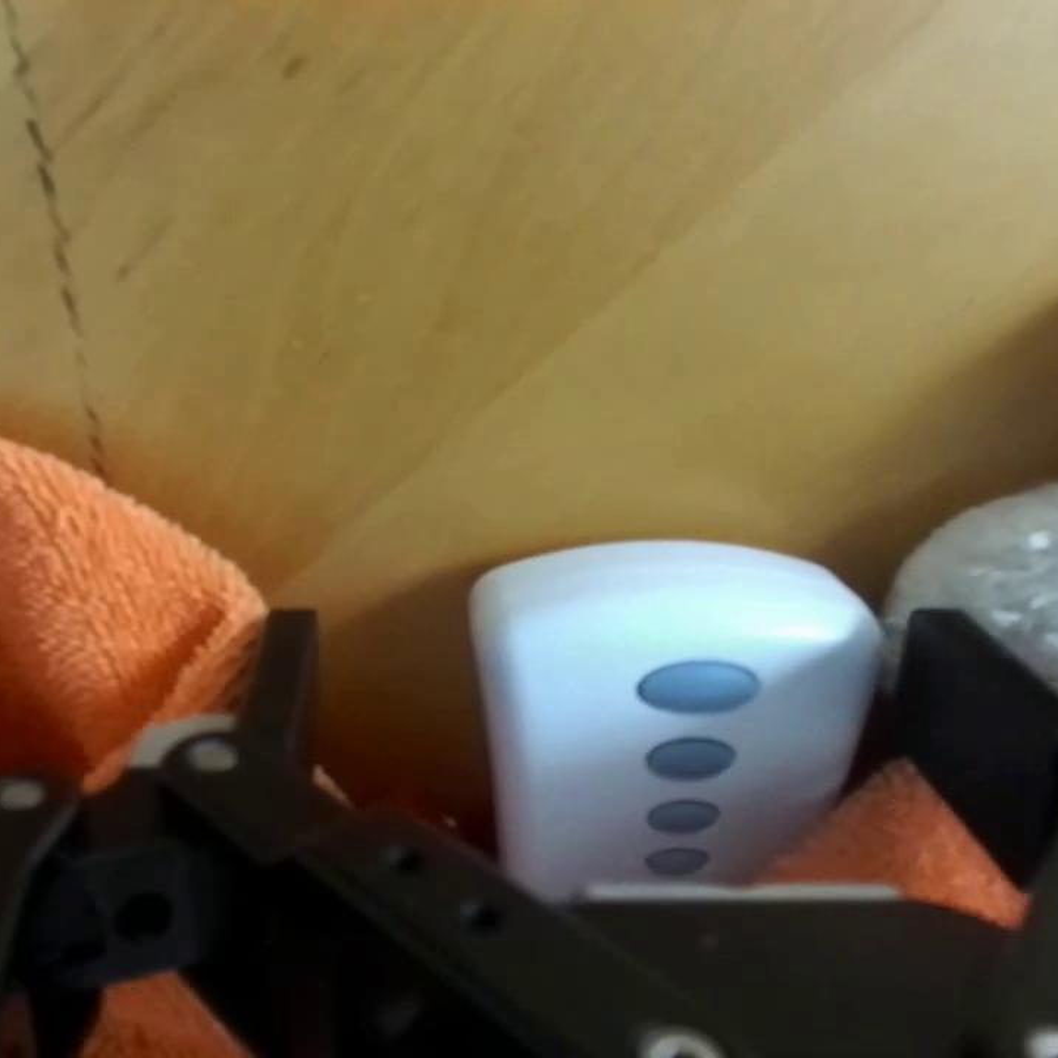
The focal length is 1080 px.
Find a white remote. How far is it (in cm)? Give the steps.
Pixel: (678, 722)
Opposite edges: (487, 729), (872, 695)
Apparent span = sqrt((872 - 487)**2 + (729 - 695)**2) = 386 px
True span ~ 5.7 cm
Distance from the camera = focal length * true span / apparent span = 1080 * 5.7 / 386 = 15.9 cm
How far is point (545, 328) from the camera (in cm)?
15.9
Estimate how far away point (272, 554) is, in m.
0.173
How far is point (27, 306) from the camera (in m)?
0.153
